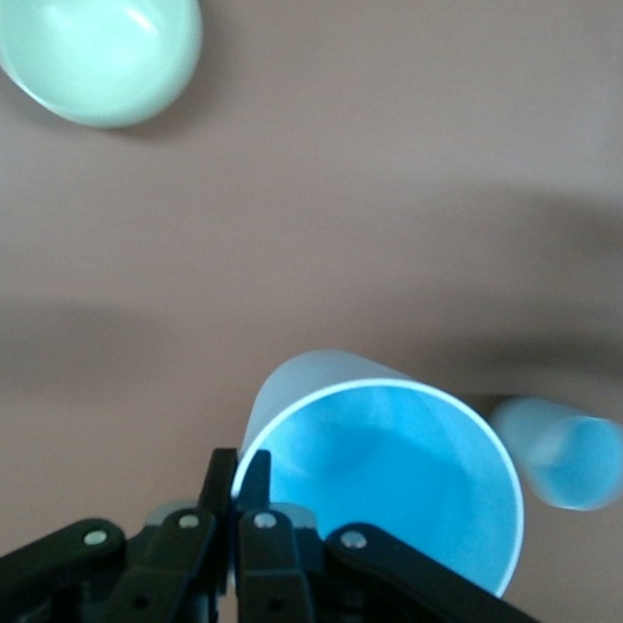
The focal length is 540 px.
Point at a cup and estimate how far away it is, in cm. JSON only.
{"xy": [543, 428], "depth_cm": 42.5}
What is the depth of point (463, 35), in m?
0.437
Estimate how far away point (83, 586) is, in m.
0.105
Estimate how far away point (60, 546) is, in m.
0.107
